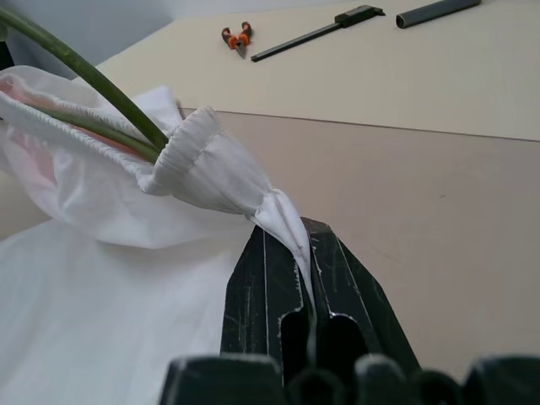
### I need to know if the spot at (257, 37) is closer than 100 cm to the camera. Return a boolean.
true

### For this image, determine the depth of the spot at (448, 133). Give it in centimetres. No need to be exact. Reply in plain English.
The estimated depth of the spot at (448, 133) from the camera is 28 cm.

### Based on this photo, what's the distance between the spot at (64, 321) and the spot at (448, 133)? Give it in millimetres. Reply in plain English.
The spot at (64, 321) and the spot at (448, 133) are 339 mm apart.

